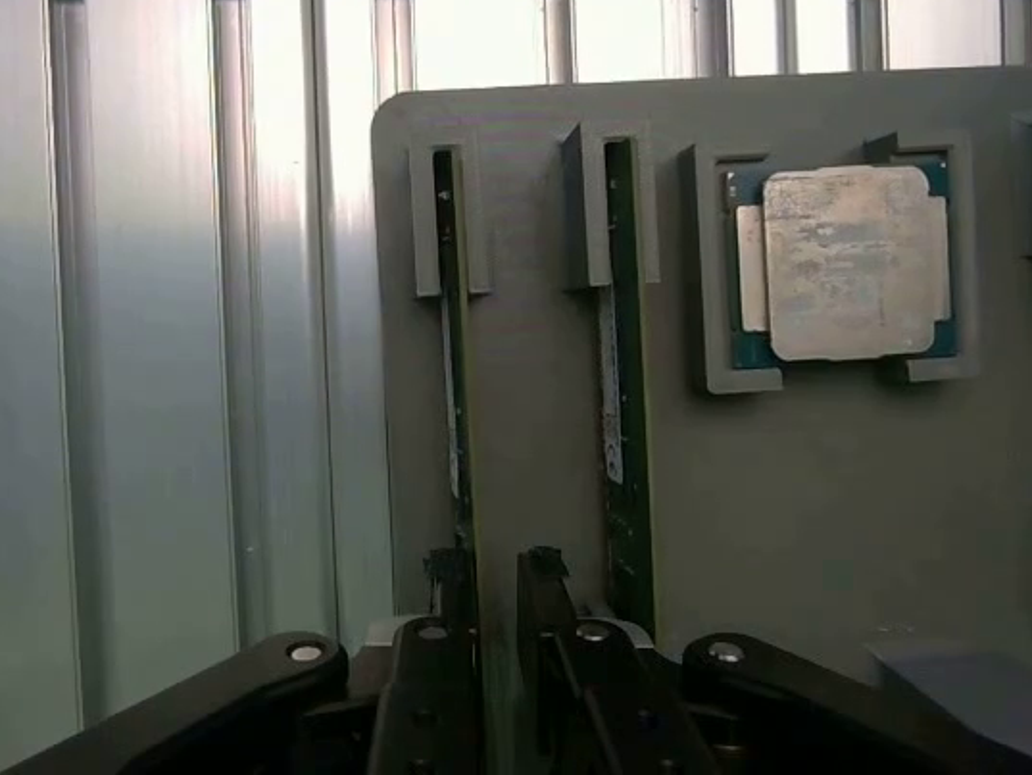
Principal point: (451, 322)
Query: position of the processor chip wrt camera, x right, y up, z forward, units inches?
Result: [3.5, 0.6, 6.7]
